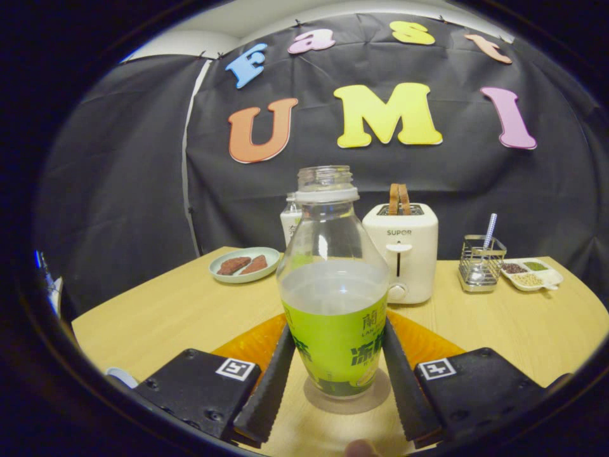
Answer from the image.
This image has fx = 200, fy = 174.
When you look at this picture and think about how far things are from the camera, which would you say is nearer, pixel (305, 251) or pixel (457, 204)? pixel (305, 251)
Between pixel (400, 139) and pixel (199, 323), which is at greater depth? pixel (400, 139)
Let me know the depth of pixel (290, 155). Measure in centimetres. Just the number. 64.2
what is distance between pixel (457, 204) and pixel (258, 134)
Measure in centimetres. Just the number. 72.4
